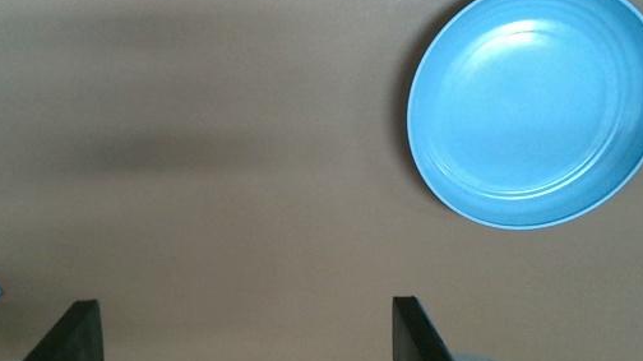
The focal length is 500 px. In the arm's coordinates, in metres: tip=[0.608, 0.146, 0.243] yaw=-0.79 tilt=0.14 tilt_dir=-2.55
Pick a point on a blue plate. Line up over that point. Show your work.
Blue plate: pixel (537, 98)
Going straight down, the gripper lands at: (272, 122)
Offset right in the picture ≈ 0.212 m
Offset up in the picture ≈ 0.018 m
Picture right, in the arm's axes = (cos(yaw), sin(yaw)) = (cos(-0.79), sin(-0.79)) = (0.704, -0.710)
Picture up, in the arm's axes = (-sin(yaw), cos(yaw)) = (0.710, 0.704)
Move = offset right × picture right + offset up × picture up = 0.212 × (0.704, -0.710) + 0.018 × (0.710, 0.704) = (0.162, -0.138) m
Goal = tip + move = (0.608, 0.146) + (0.162, -0.138) = (0.770, 0.008) m
Distance to move = √(0.162² + (-0.138)²) = 0.213 m
Lined up to begin with (within 0.02 m)? 0.213 ≥ 0.02, so no
